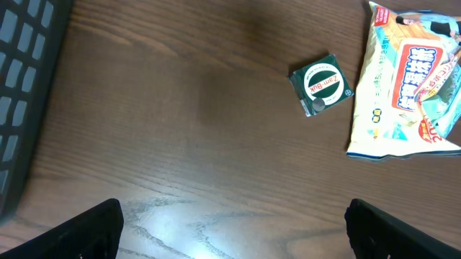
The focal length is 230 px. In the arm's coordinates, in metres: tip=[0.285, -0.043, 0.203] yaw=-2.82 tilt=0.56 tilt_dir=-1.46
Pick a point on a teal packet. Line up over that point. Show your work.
Teal packet: at (319, 82)
Going straight down, the gripper lands at: (209, 170)
Offset right in the picture ≈ 0.140 m
Offset up in the picture ≈ 0.116 m
Picture right, in the arm's axes = (cos(yaw), sin(yaw)) = (cos(-2.82), sin(-2.82)) = (-0.949, -0.316)
Picture up, in the arm's axes = (-sin(yaw), cos(yaw)) = (0.316, -0.949)
Move = offset right · picture right + offset up · picture up = 0.140 · (-0.949, -0.316) + 0.116 · (0.316, -0.949) = (-0.096, -0.154) m
Goal = tip + move = (0.285, -0.043) + (-0.096, -0.154) = (0.189, -0.197) m
Distance to move = √((-0.096)² + (-0.154)²) = 0.181 m
Lined up before the move (within 0.02 m)? 0.181 ≥ 0.02, so no
